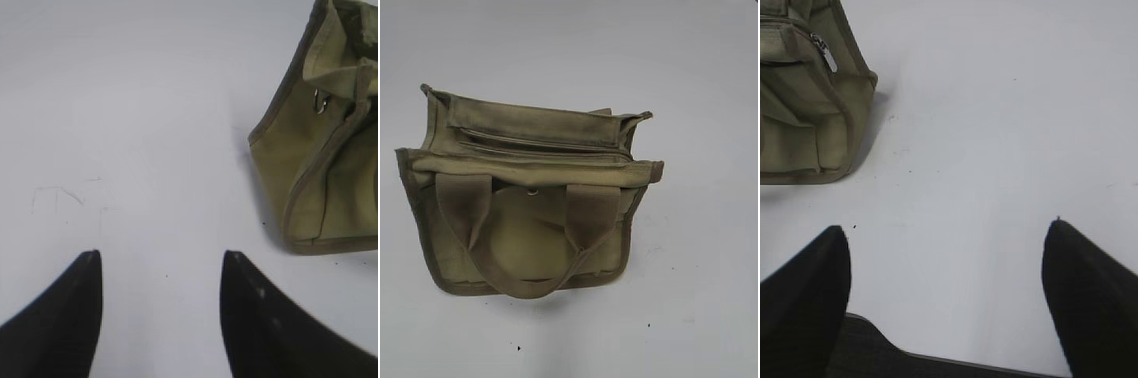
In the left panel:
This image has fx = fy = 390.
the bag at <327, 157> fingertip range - 247 millimetres
